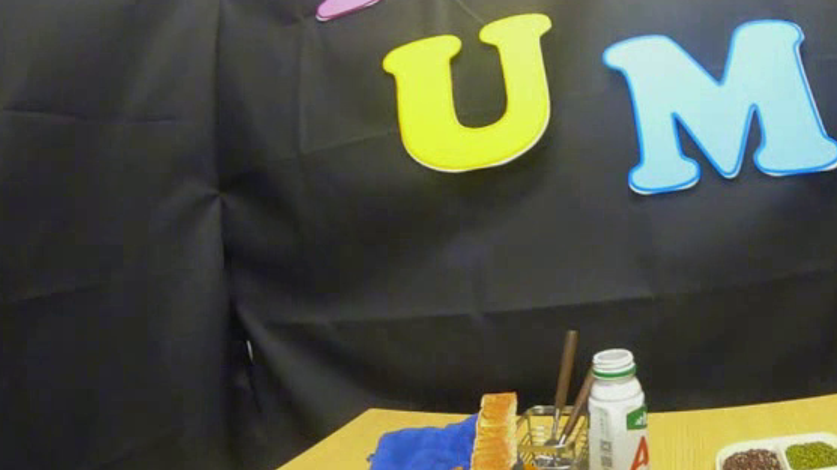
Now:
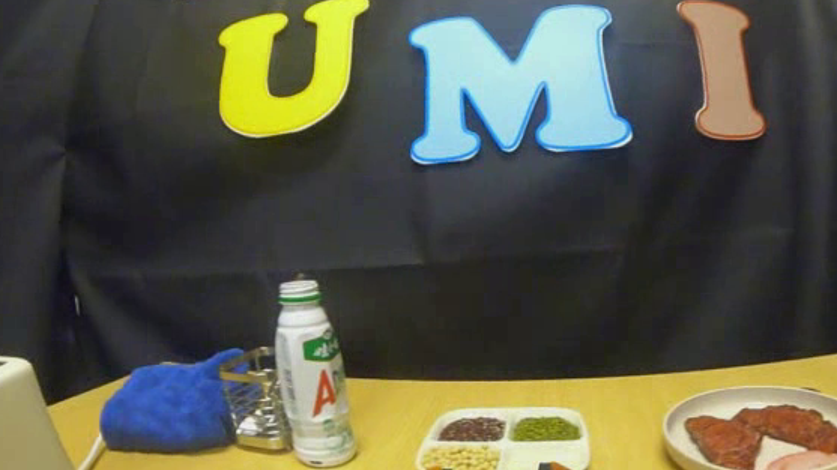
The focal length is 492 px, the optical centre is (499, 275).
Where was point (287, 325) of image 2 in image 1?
[605, 399]
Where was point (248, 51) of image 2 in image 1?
[423, 78]
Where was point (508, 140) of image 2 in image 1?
[728, 166]
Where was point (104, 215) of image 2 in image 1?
[276, 258]
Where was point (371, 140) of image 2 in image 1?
[580, 170]
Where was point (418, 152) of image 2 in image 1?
[636, 182]
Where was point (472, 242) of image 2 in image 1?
[703, 270]
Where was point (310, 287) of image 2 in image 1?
[623, 361]
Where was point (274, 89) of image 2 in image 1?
[464, 119]
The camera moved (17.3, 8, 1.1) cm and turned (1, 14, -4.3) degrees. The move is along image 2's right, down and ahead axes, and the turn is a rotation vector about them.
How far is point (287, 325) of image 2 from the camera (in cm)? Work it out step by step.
Same point in image 1: (605, 399)
Lens distortion: too large to triangulate
Estimated depth ≈ 41.6 cm
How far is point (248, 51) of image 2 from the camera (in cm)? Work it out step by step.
Same point in image 1: (423, 78)
Lens distortion: too large to triangulate
Estimated depth ≈ 76.3 cm
